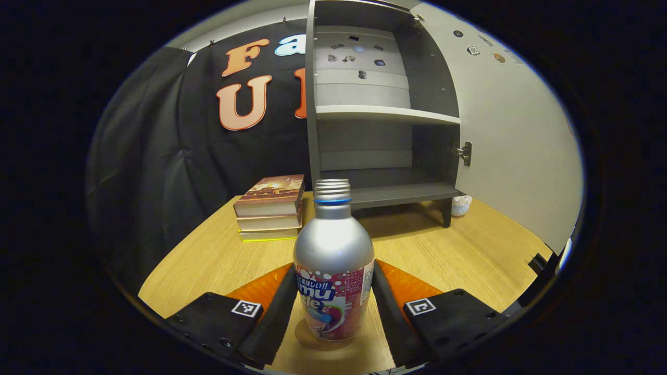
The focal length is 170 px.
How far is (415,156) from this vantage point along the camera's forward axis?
0.550 metres

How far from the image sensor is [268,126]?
68.4cm

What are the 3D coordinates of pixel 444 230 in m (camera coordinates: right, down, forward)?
(0.326, 0.129, 0.389)

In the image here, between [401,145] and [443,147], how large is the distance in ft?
0.656

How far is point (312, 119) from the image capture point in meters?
0.266

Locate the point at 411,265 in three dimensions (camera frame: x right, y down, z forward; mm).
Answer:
(169, 181, 290)

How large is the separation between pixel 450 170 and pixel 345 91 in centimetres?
46.4

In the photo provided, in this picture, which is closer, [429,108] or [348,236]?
[348,236]

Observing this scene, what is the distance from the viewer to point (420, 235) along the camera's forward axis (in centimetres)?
38.5

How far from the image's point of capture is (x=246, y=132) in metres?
0.691

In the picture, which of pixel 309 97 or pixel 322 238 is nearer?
pixel 322 238

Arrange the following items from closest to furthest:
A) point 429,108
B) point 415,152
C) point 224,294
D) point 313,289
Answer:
1. point 313,289
2. point 224,294
3. point 429,108
4. point 415,152

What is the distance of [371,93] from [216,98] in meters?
0.799

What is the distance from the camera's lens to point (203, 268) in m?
0.267

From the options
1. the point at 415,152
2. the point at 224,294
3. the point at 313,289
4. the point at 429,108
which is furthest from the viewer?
the point at 415,152

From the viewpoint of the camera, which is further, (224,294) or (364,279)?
(224,294)

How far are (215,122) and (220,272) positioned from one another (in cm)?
82.6

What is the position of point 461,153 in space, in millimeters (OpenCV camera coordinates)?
(308, -99, 298)

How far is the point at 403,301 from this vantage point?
7.2 cm

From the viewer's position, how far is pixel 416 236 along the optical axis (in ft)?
1.261

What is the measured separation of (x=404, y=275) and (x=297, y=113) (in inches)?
30.12

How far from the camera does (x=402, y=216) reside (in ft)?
1.603

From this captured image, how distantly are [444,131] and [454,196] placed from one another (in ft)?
0.676
